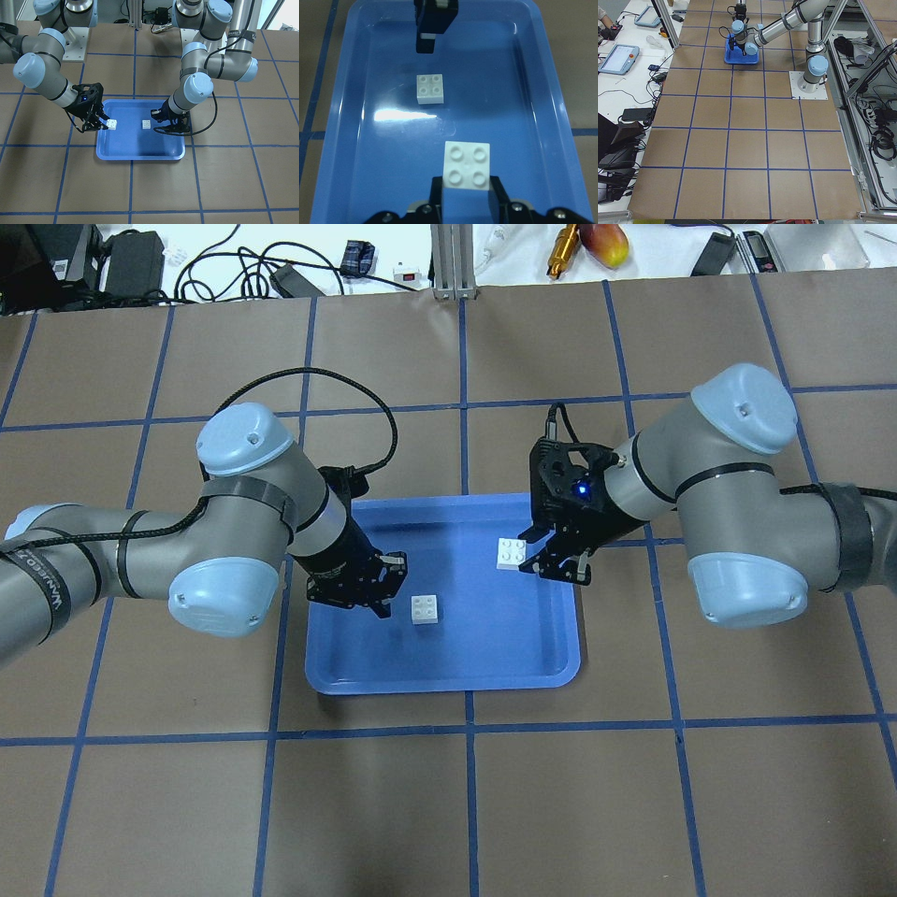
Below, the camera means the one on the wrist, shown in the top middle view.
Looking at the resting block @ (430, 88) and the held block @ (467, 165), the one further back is the resting block.
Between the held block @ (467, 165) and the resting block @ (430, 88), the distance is 5.3 in.
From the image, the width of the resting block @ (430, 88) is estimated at 1.2 in.
